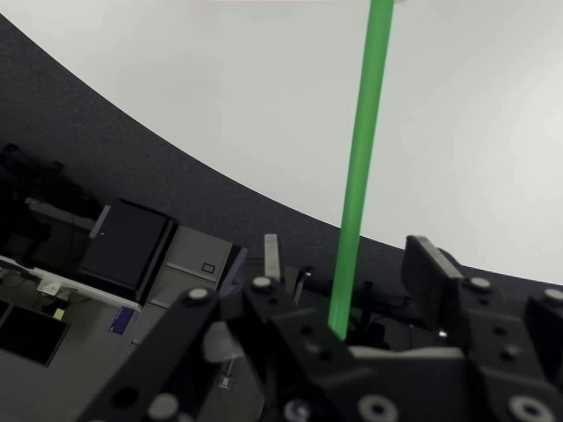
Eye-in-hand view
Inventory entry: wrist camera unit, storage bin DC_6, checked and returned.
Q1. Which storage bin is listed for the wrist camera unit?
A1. The wrist camera unit is listed in storage bin DC_6.

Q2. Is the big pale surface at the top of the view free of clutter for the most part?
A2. Yes, the pale surface is mostly bare.

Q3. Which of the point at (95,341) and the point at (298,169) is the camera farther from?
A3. The point at (95,341) is the more distant one.

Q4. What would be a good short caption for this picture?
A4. Robot gripper above a white tabletop

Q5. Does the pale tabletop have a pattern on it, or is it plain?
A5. The pale tabletop looks plain, with no pattern on it.

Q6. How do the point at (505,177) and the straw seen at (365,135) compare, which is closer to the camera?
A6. The straw seen at (365,135) is nearer the lens.

